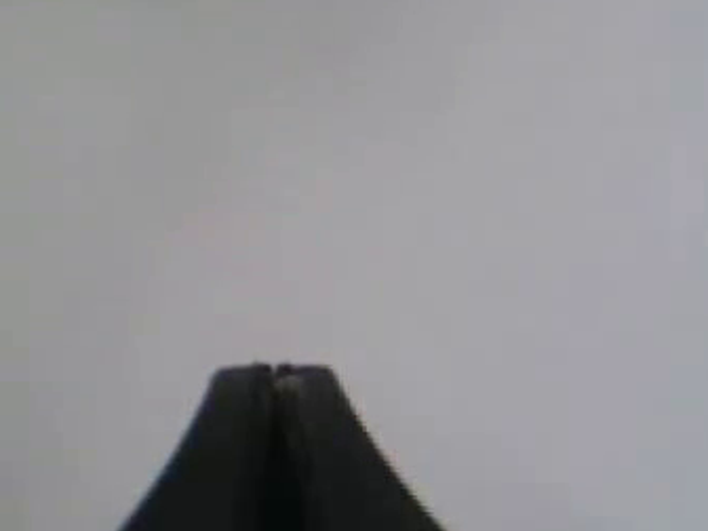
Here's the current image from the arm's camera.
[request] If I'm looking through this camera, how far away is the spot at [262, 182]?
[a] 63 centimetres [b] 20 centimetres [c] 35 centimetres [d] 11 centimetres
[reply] a
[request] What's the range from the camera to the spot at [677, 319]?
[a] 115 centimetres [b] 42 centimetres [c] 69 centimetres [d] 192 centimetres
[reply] c
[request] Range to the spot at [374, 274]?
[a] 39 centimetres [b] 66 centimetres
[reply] b
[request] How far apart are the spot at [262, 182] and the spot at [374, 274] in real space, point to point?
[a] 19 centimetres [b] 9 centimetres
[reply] b
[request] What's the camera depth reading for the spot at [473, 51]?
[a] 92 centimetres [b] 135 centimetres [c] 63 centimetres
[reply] c
